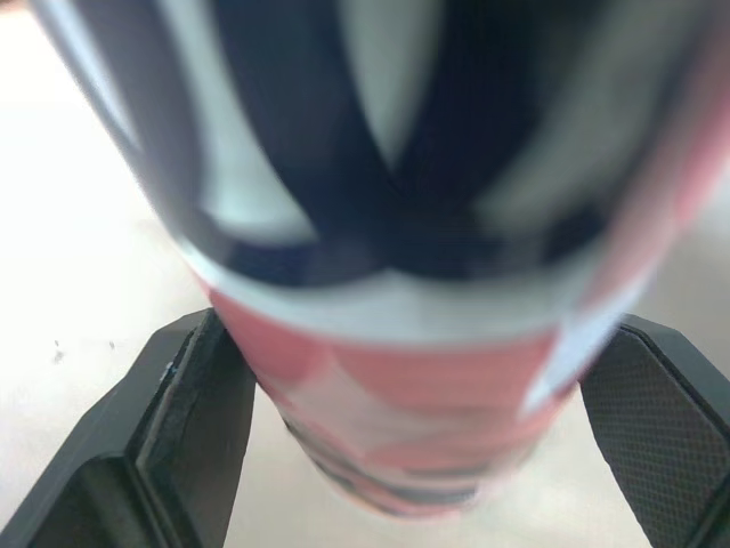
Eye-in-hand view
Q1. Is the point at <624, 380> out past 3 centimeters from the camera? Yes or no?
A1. Yes.

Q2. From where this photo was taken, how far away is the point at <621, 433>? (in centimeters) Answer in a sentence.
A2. The distance from the camera to the point at <621, 433> is 7.6 centimeters.

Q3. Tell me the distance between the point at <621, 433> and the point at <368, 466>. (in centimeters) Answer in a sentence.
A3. The point at <621, 433> and the point at <368, 466> are 4.4 centimeters apart.

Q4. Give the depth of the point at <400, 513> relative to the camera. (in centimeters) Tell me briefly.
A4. The depth of the point at <400, 513> is 7.9 centimeters.

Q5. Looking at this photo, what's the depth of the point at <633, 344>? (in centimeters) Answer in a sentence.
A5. The camera's distance to the point at <633, 344> comes out to 7.3 centimeters.

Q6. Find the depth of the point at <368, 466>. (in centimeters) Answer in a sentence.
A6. Looking through the camera, the point at <368, 466> is about 7.2 centimeters away.

